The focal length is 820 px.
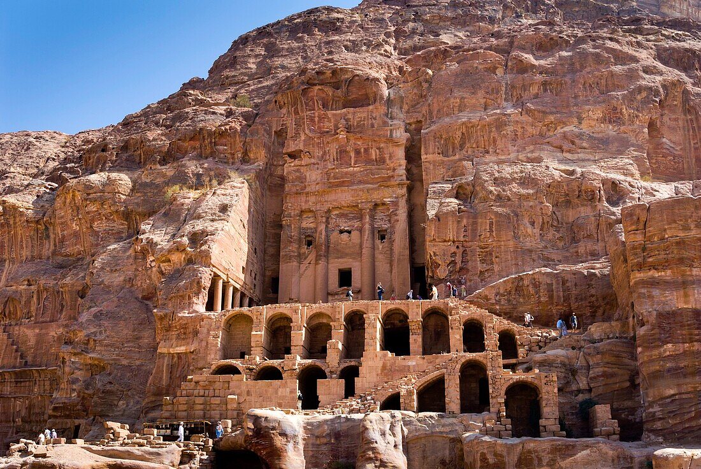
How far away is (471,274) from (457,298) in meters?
4.03

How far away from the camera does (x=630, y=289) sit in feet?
131

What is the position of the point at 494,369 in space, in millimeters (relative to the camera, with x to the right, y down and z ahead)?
(7134, 6691, 40875)

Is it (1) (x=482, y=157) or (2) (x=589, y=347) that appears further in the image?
(1) (x=482, y=157)

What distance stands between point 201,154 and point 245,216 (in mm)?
8547

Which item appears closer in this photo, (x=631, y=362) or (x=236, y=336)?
(x=631, y=362)

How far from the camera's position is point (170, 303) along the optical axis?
4859cm

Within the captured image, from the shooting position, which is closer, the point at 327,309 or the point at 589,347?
the point at 589,347

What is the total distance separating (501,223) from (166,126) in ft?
94.8

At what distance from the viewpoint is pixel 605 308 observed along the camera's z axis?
45625 millimetres

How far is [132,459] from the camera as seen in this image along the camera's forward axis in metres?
36.4

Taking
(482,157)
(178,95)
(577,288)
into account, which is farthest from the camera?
(178,95)

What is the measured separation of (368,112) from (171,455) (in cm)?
3179

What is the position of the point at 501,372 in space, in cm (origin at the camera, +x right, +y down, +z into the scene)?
(739, 674, 4022)

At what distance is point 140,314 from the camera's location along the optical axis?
166ft

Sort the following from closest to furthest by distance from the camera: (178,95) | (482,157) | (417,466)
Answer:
1. (417,466)
2. (482,157)
3. (178,95)

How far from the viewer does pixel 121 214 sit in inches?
2264

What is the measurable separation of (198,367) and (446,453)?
16.5m

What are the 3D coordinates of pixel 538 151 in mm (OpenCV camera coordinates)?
(12622, -5550, 55375)

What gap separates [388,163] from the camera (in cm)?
5897

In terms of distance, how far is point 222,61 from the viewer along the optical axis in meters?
78.8

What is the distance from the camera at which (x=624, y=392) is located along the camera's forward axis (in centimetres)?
3859

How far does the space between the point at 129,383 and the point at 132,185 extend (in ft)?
54.1
